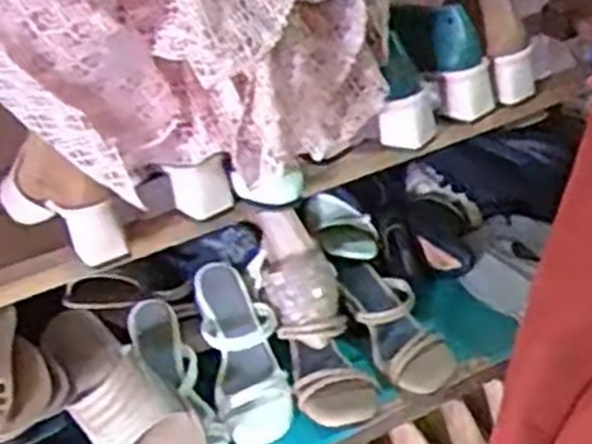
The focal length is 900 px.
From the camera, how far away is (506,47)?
0.985m

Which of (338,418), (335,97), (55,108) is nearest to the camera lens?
(55,108)

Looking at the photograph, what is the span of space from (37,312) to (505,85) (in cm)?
59.3

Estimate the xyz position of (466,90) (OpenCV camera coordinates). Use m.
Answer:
(0.188, -0.144, 0.998)

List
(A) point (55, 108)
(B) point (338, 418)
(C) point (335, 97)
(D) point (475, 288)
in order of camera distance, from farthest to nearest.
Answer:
(D) point (475, 288)
(B) point (338, 418)
(C) point (335, 97)
(A) point (55, 108)

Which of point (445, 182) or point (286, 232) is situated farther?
point (445, 182)

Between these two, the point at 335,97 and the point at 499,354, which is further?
the point at 499,354

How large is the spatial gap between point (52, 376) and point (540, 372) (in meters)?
0.543

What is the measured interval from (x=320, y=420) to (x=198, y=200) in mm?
270

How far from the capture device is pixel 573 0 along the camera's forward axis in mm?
1170

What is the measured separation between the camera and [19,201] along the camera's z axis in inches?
36.95

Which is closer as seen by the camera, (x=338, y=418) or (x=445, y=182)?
(x=338, y=418)

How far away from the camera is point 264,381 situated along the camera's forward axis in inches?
39.20

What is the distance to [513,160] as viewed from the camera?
1143mm

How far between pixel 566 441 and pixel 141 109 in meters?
0.638

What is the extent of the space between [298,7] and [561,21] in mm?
573

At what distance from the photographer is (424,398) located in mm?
1005

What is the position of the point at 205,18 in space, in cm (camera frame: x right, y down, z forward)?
(-6.9, -15.5, 69.2)

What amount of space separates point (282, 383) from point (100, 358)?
0.204 metres

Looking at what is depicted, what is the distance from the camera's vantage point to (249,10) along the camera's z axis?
2.299ft

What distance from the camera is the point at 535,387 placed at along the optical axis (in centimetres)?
103.2

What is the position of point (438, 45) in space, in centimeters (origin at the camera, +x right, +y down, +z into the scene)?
(14.9, -18.5, 95.3)

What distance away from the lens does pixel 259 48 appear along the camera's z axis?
700mm
